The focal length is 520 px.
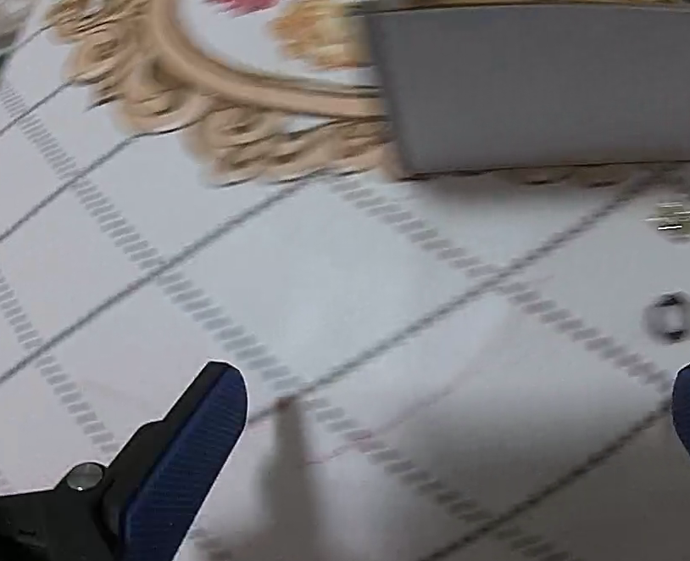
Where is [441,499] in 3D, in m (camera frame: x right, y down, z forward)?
(0.023, 0.059, 0.128)

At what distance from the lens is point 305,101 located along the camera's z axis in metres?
0.171

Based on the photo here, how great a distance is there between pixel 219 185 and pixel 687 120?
0.146 meters

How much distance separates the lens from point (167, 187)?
17.4 centimetres

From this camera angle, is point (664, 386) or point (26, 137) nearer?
point (664, 386)

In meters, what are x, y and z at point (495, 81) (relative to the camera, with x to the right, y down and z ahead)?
(0.033, -0.045, 0.107)

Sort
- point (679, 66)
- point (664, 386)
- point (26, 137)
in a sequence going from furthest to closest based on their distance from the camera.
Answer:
1. point (26, 137)
2. point (664, 386)
3. point (679, 66)

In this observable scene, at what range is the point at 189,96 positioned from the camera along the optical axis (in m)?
0.184

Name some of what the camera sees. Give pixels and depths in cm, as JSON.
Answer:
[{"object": "cardboard box", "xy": [622, 95], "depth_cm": 10.6}]

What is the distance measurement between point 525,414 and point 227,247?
3.98 inches

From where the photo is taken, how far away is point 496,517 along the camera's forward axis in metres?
0.124

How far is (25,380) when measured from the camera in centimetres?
16.8

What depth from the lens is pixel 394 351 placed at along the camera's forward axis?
142 millimetres

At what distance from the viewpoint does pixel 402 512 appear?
0.130m

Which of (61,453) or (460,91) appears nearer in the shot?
(460,91)

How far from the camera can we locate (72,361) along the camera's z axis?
0.542 feet

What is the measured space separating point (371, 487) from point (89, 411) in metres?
0.098

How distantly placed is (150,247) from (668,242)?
16.5cm
